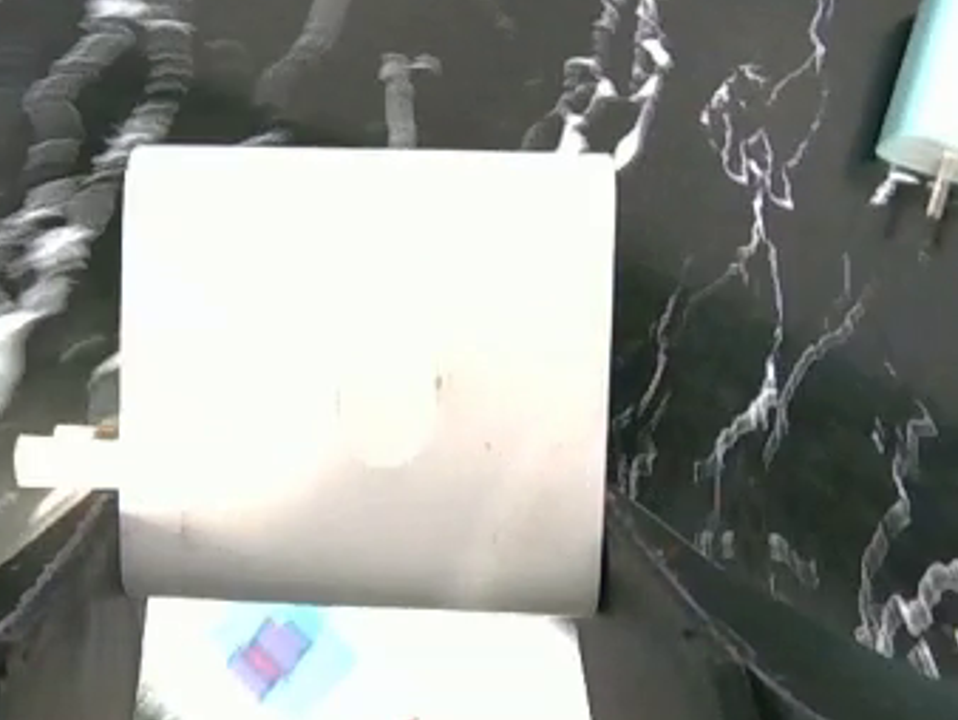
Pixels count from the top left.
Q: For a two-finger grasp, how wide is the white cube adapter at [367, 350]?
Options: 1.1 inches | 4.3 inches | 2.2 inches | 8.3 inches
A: 2.2 inches
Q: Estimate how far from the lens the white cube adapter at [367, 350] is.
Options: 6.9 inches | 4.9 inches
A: 4.9 inches
